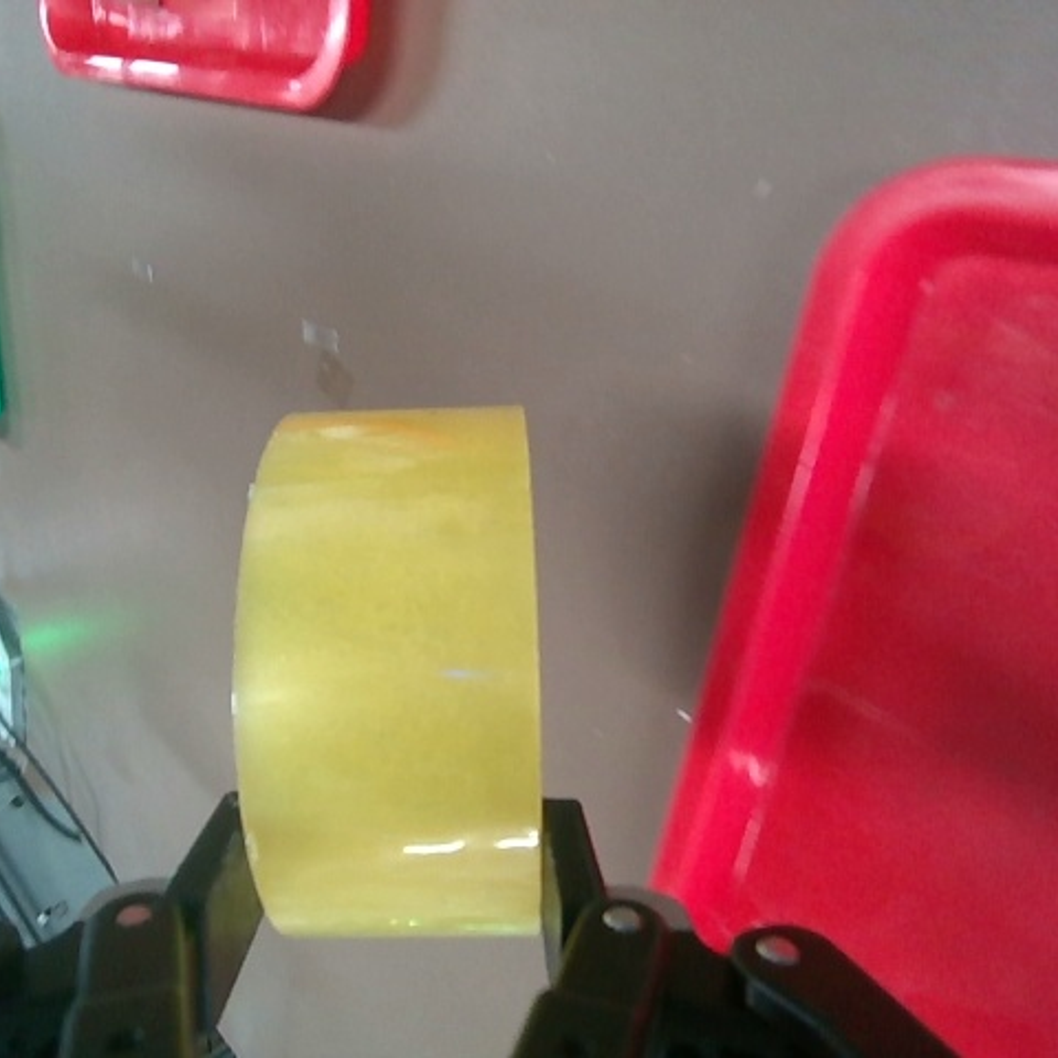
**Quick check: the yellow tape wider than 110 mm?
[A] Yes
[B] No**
[B]

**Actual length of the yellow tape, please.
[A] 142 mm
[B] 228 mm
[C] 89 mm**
[C]

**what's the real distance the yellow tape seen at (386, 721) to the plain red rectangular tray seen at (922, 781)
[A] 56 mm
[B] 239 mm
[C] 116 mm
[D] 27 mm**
[B]

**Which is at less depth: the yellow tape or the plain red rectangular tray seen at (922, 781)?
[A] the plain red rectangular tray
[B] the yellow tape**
[B]

